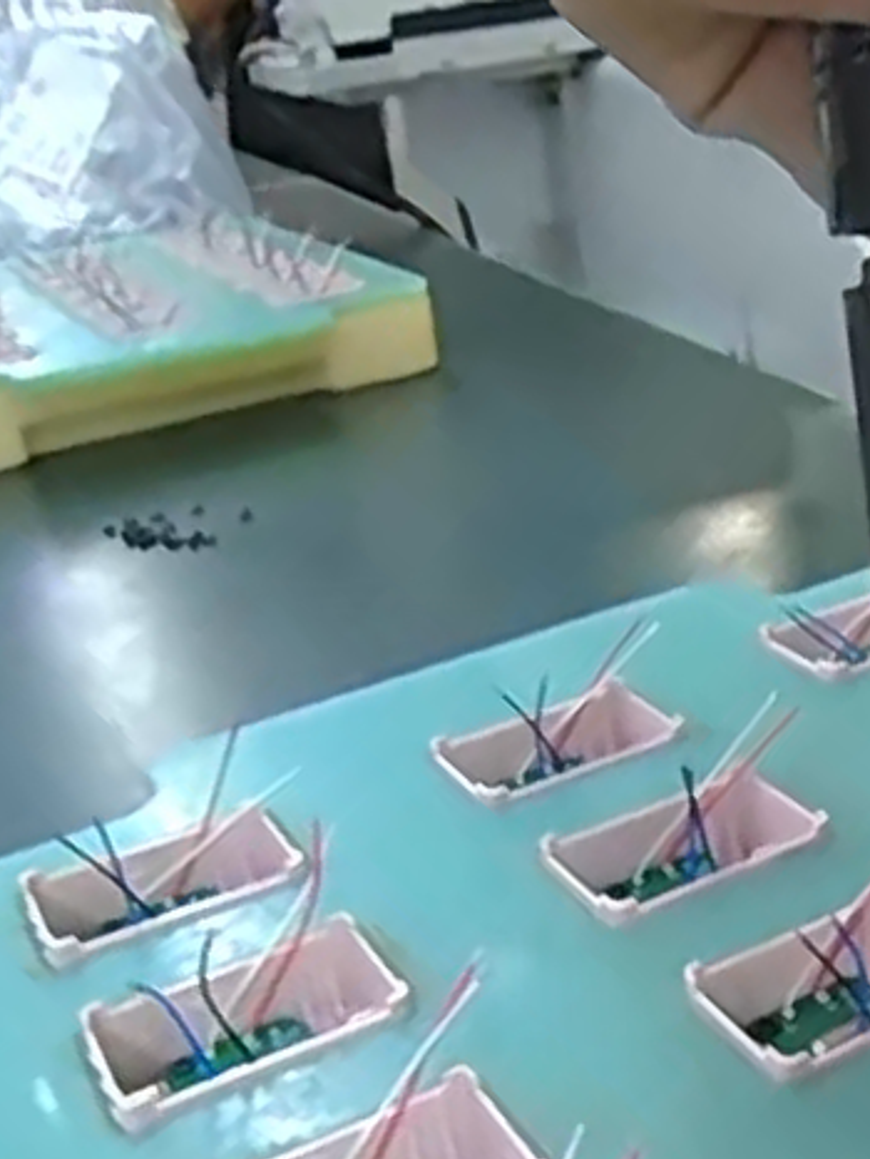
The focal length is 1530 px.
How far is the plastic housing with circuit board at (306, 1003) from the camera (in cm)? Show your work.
Edges: (94, 1081), (379, 952)
True size: about 3.3 cm
Size in the image = sqrt((379 - 94)^2 + (1081 - 952)^2) = 313 px
Depth = focal length * true size / size in the image = 1530 * 3.3 / 313 = 16.1 cm
